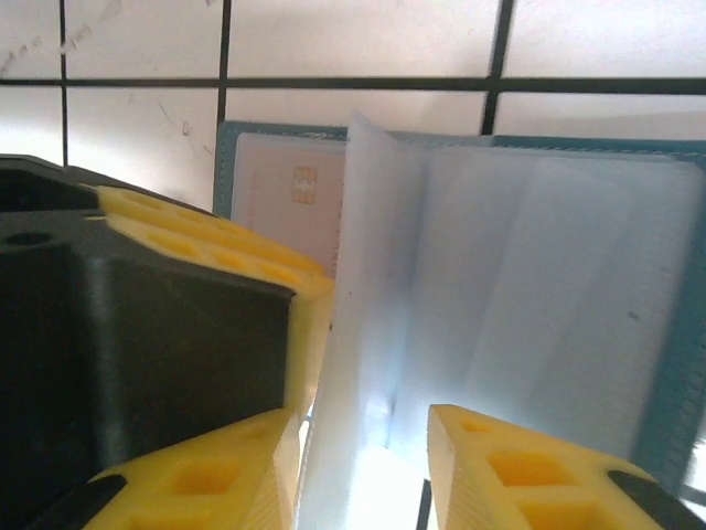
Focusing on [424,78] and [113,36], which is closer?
[424,78]

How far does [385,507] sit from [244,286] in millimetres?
118

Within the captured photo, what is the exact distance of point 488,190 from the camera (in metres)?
0.116

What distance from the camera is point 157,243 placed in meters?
0.078

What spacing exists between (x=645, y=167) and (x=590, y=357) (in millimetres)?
48

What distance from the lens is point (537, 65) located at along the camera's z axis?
115 mm

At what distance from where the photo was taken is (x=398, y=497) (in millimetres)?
151

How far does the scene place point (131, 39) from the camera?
0.595 ft

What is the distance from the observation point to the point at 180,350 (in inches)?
2.80

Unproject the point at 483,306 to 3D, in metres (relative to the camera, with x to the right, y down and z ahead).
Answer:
(0.036, 0.010, 0.120)

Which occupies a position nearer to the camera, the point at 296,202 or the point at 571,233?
the point at 571,233

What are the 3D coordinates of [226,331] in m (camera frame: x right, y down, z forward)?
(-0.022, 0.011, 0.075)

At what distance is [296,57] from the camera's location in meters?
0.148

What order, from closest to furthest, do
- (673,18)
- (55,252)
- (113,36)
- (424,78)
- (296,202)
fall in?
(55,252) → (673,18) → (424,78) → (296,202) → (113,36)

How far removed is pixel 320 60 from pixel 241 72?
0.111 ft

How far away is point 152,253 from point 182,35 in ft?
0.450

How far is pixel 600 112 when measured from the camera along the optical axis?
110mm

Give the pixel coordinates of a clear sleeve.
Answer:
(375, 287)
